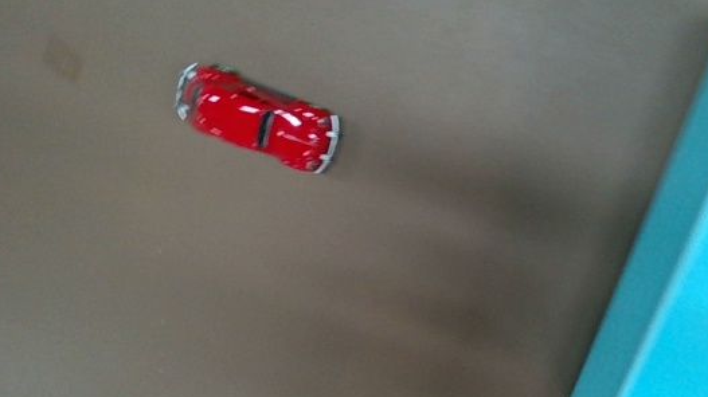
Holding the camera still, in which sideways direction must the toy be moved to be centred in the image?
right
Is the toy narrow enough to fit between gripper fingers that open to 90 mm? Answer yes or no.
yes
